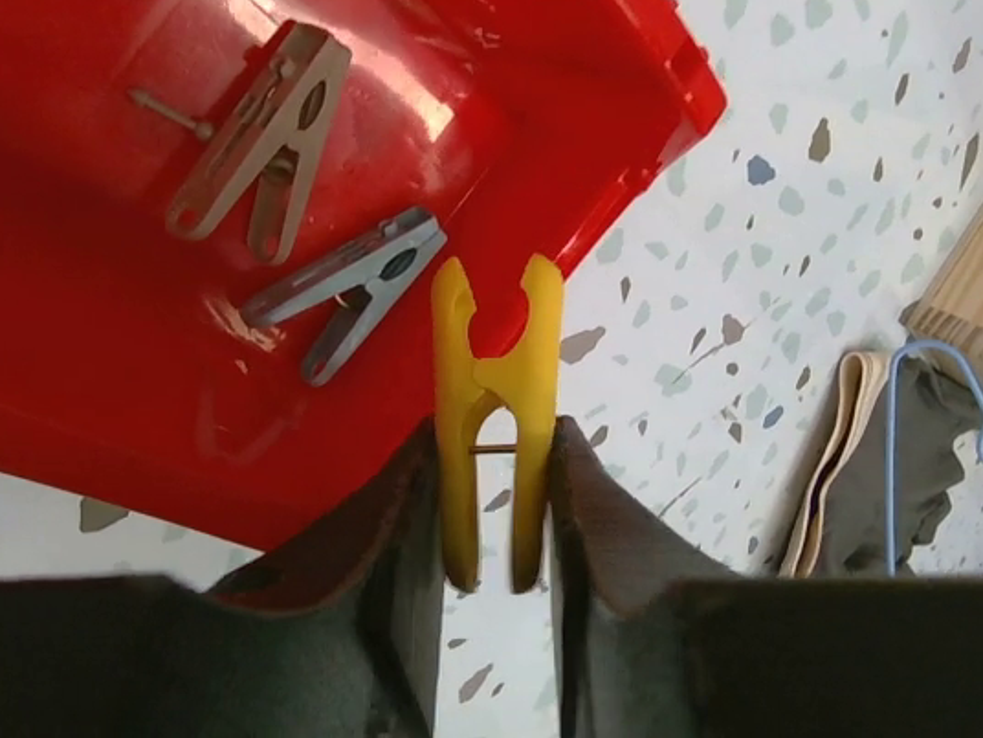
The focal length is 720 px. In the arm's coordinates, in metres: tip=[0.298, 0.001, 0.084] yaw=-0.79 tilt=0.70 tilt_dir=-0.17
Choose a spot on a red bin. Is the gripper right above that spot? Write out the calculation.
Red bin: pixel (129, 320)
Where the gripper would land: (383, 312)
Error right in the picture: about -0.059 m
Error up in the picture: about 0.013 m
Picture right, in the arm's axes = (cos(yaw), sin(yaw)) = (cos(-0.79), sin(-0.79)) = (0.704, -0.710)
Picture up, in the arm's axes = (-sin(yaw), cos(yaw)) = (0.710, 0.704)
Move = error right * picture right + error up * picture up = -0.059 * (0.704, -0.710) + 0.013 * (0.710, 0.704) = (-0.032, 0.051) m
New position = tip + move = (0.298, 0.001) + (-0.032, 0.051) = (0.266, 0.052) m
Length of the move = sqrt((-0.032)^2 + 0.051^2) = 0.060 m
Lined up (within 0.02 m)? 0.060 >= 0.02, so no
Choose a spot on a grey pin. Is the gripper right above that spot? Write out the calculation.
Grey pin: pixel (351, 285)
Where the gripper would land: (383, 312)
Error right in the picture: about -0.009 m
Error up in the picture: about 0.010 m
Picture right, in the arm's axes = (cos(yaw), sin(yaw)) = (cos(-0.79), sin(-0.79)) = (0.704, -0.710)
Picture up, in the arm's axes = (-sin(yaw), cos(yaw)) = (0.710, 0.704)
Move = error right * picture right + error up * picture up = -0.009 * (0.704, -0.710) + 0.010 * (0.710, 0.704) = (0.001, 0.013) m
New position = tip + move = (0.298, 0.001) + (0.001, 0.013) = (0.299, 0.014) m
Length of the move = sqrt(0.001^2 + 0.013^2) = 0.013 m
Lined up (within 0.02 m)? 0.013 < 0.02, so yes
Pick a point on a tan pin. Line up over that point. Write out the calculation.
Tan pin: pixel (259, 136)
Where the gripper would land: (383, 312)
Error right in the picture: about -0.025 m
Error up in the picture: about 0.050 m
Picture right, in the arm's axes = (cos(yaw), sin(yaw)) = (cos(-0.79), sin(-0.79)) = (0.704, -0.710)
Picture up, in the arm's axes = (-sin(yaw), cos(yaw)) = (0.710, 0.704)
Move = error right * picture right + error up * picture up = -0.025 * (0.704, -0.710) + 0.050 * (0.710, 0.704) = (0.018, 0.053) m
New position = tip + move = (0.298, 0.001) + (0.018, 0.053) = (0.316, 0.054) m
Length of the move = sqrt(0.018^2 + 0.053^2) = 0.056 m
Lined up before moving (within 0.02 m)? 0.056 >= 0.02, so no
